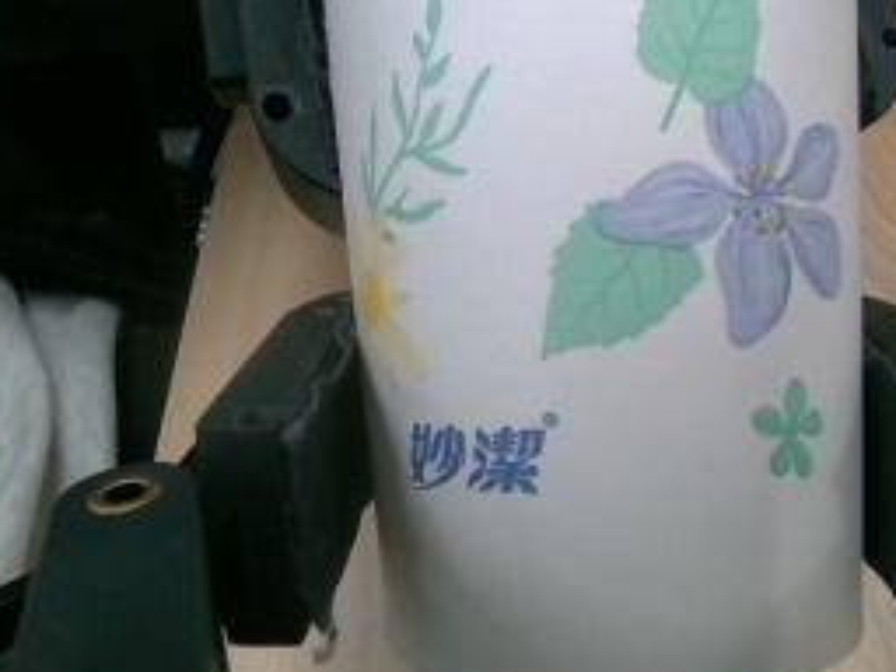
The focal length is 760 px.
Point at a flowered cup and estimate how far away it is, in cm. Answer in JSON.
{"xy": [596, 33], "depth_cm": 6.8}
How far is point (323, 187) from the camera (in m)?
0.111
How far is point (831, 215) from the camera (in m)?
0.075
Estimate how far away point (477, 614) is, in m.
0.074
